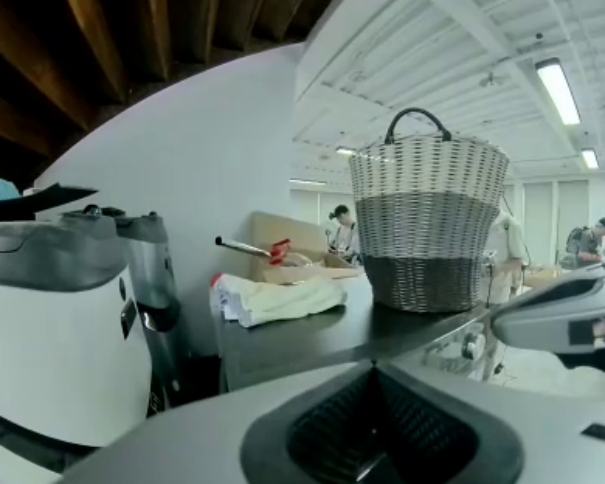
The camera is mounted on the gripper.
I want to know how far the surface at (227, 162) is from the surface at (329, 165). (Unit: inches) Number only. 135.2
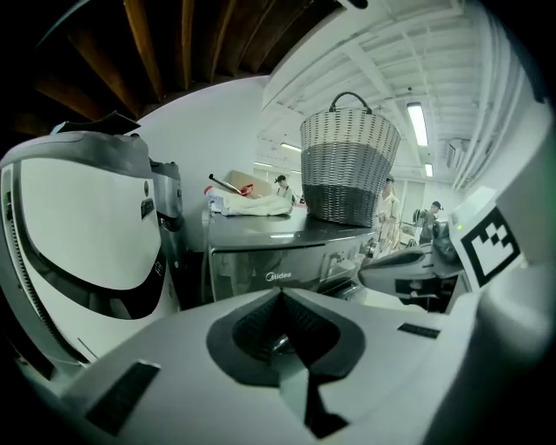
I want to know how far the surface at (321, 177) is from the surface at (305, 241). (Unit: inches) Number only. 12.4
